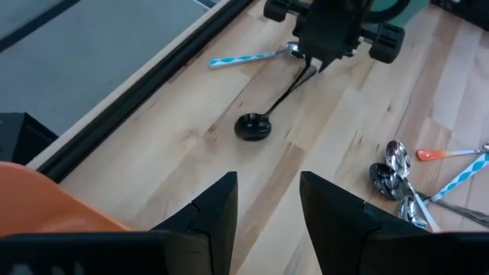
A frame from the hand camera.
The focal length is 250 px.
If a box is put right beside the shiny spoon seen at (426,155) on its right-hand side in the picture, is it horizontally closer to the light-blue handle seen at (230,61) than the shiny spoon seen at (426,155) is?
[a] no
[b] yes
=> [a]
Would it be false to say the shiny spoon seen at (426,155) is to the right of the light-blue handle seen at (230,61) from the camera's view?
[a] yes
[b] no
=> [b]
